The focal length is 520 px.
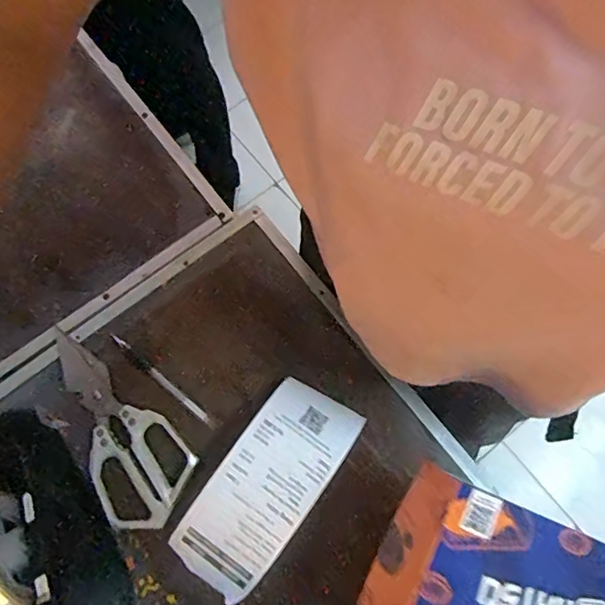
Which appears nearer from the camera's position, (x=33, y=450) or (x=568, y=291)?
(x=568, y=291)

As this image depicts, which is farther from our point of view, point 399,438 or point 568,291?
point 399,438

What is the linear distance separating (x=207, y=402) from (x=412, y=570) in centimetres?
23.4

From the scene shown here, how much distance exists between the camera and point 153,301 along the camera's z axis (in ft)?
1.68

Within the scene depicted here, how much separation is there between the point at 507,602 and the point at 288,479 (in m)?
0.18

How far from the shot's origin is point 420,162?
21.0 cm

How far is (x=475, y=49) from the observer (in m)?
0.18

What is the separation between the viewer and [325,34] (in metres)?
0.20

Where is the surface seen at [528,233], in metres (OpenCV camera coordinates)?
(0.092, -0.028, 0.208)

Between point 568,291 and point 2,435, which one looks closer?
point 568,291

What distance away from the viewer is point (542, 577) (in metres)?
0.32

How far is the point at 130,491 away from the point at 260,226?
275 millimetres

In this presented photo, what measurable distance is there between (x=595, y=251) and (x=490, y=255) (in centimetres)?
4.3

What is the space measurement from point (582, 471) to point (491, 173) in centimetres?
34.9

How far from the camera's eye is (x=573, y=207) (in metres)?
0.19

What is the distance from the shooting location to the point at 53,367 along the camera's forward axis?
1.619ft

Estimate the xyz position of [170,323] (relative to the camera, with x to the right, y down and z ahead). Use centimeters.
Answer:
(-12.9, 2.1, 50.3)

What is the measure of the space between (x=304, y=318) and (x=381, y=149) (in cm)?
30.4

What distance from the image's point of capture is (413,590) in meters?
0.32

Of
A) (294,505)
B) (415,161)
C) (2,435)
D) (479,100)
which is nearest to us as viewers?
(479,100)

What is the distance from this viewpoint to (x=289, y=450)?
0.43 metres

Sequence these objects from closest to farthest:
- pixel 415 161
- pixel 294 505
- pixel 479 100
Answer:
pixel 479 100 < pixel 415 161 < pixel 294 505

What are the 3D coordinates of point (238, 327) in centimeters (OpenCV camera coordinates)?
(-6.2, 2.5, 50.5)
